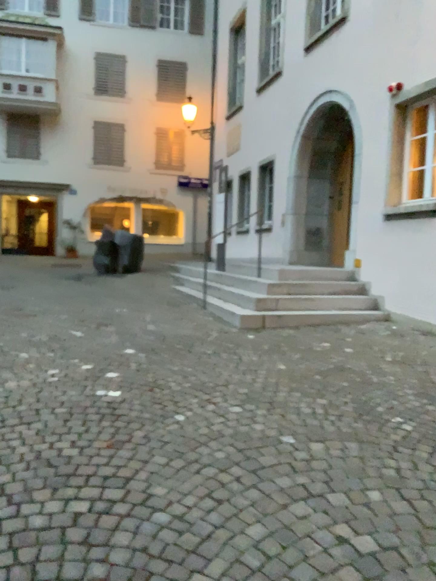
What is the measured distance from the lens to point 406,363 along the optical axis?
447 centimetres

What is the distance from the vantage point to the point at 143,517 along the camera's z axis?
218 centimetres

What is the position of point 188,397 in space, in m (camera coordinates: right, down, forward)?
(-0.21, 0.83, 3.59)

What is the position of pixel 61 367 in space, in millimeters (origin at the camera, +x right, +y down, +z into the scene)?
(-1324, 710, 4152)

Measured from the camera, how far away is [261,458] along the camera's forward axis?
2.71 meters

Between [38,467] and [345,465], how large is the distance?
163 centimetres

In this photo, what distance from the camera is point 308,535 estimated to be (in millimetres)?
2082

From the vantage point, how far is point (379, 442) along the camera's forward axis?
2934 millimetres

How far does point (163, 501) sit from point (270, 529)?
514 millimetres

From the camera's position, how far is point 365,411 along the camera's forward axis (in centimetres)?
340

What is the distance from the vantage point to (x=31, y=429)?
118 inches

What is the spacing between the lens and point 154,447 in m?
2.81

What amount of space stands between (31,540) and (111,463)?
0.66 meters

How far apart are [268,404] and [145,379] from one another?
3.44 feet

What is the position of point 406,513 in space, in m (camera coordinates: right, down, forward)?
(0.87, 1.05, 2.25)

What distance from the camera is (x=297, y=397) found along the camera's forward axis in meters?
3.63
